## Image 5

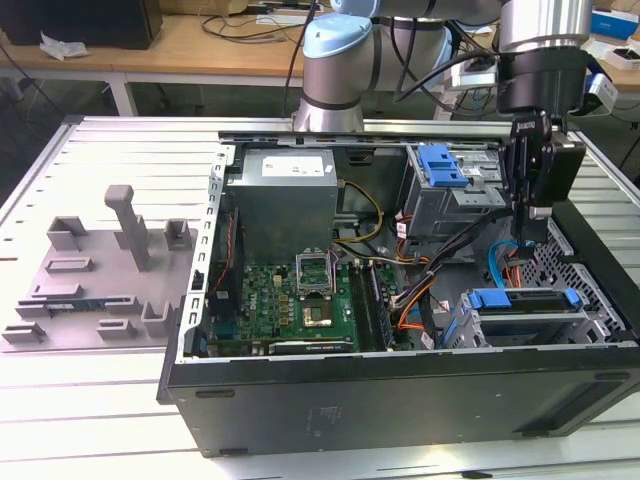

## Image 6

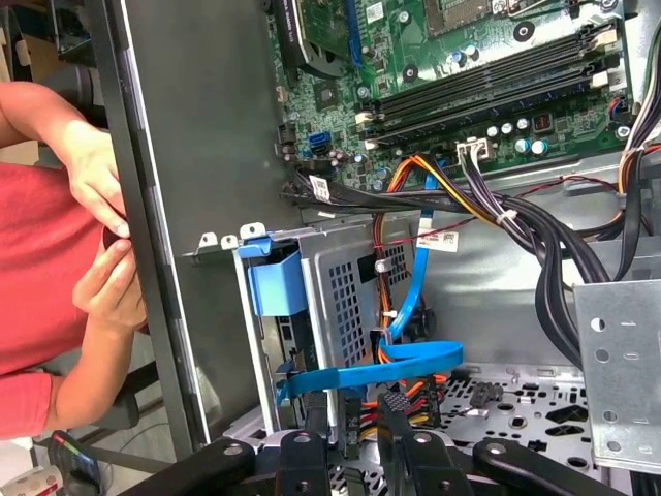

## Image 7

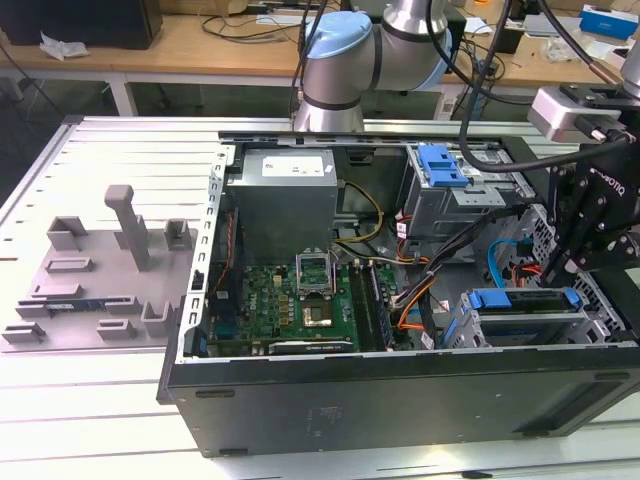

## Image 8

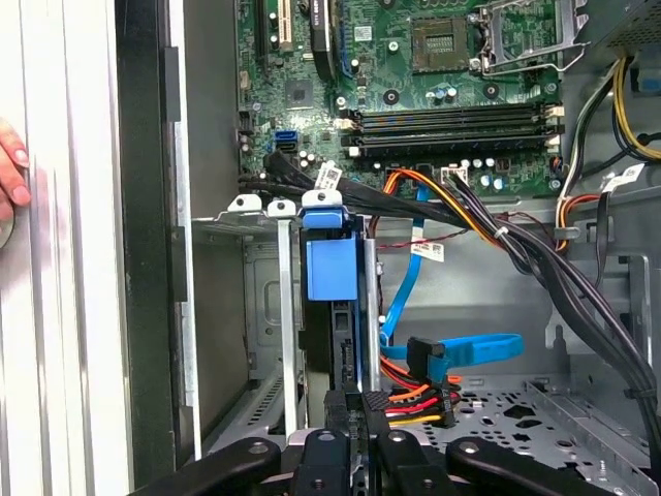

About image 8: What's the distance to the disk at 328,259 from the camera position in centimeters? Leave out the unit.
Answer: 17.8
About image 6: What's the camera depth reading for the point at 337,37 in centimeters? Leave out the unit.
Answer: 28.7
